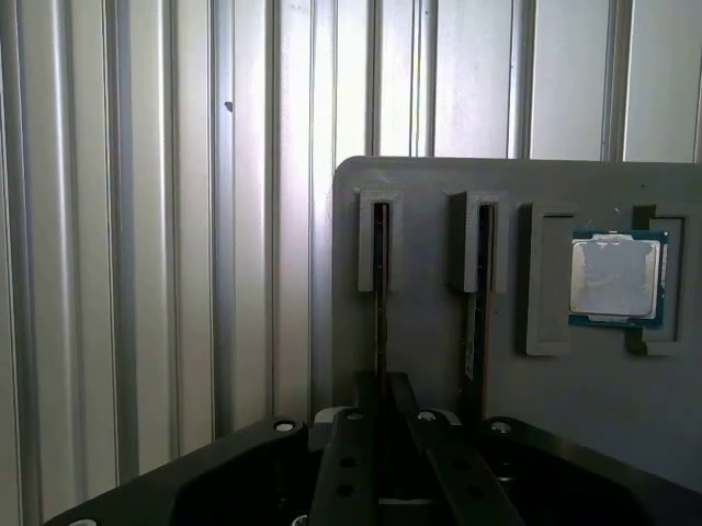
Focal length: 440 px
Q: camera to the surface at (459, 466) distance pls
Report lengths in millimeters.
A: 87
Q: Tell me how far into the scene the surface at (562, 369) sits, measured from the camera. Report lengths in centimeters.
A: 17.2
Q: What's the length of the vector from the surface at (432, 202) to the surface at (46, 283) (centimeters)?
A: 15.6
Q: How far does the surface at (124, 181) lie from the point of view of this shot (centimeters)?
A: 17.0
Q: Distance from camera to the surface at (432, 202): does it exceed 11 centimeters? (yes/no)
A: yes
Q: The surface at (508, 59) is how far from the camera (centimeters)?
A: 17.1
